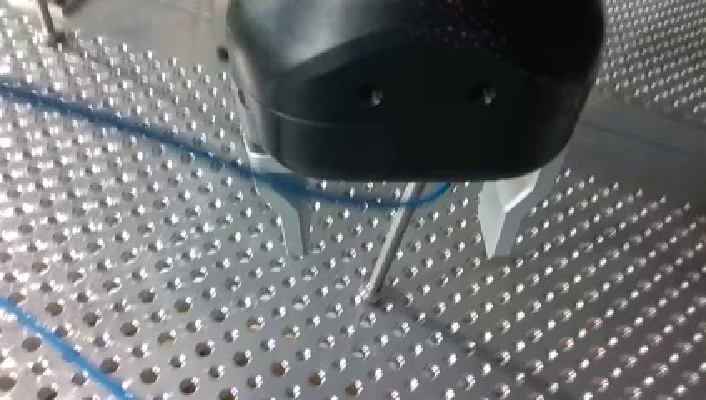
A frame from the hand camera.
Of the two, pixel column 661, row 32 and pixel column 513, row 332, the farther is pixel column 661, row 32.
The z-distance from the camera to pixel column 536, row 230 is 0.357m.
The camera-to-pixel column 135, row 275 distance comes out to 0.284m.
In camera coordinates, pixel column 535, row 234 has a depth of 0.357m.
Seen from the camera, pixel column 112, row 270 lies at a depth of 0.280m.
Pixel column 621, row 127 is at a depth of 0.453m.
